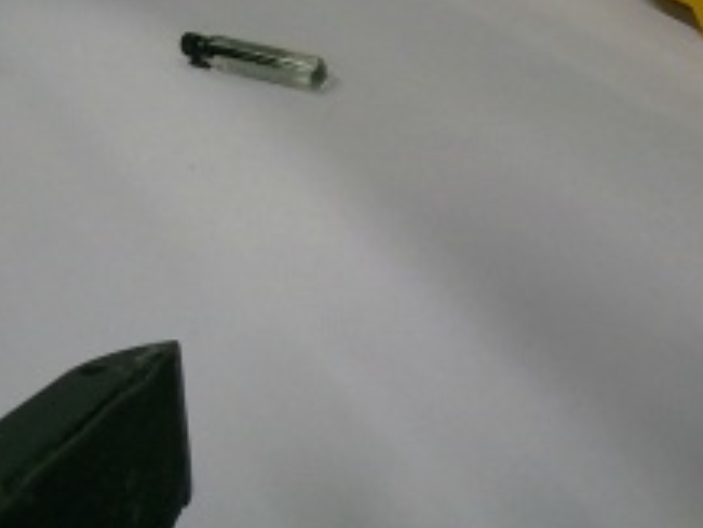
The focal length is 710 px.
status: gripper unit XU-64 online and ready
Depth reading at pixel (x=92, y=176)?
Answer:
225 mm
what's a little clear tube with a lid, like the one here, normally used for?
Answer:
It's normally used for holding small amounts of something, like a liquid.
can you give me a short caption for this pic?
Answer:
small clear tube on a white surface
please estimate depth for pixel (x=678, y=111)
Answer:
201 mm
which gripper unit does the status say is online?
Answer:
unit XU-64
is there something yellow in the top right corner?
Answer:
Yes, a bit of something yellow shows in the top right corner.
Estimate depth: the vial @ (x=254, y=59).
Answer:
240 mm
